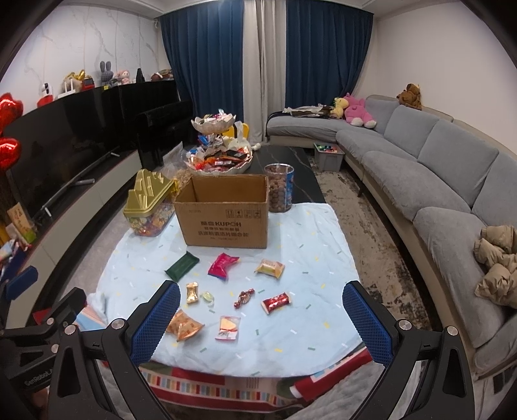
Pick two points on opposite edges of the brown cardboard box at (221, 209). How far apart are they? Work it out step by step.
Physical size ≈ 20.5 cm
Opposite edges: (221, 175), (221, 246)
Size in the image = 246 - 175 = 71 px
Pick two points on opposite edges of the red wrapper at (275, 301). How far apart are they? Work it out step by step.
Physical size ≈ 5.9 cm
Opposite edges: (263, 308), (288, 295)
Size in the image = √((288 - 263)² + (308 - 295)²) = 28 px
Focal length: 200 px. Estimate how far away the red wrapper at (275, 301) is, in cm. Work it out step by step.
Distance = focal length · physical size / size in the image = 200 · 5.9 / 28 = 42.1 cm
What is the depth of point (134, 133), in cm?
151.3
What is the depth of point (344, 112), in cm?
219.8
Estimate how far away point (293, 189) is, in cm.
79.5
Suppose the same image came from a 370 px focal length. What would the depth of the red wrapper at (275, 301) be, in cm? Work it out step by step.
Distance = focal length · physical size / size in the image = 370 · 5.9 / 28 = 78.0 cm
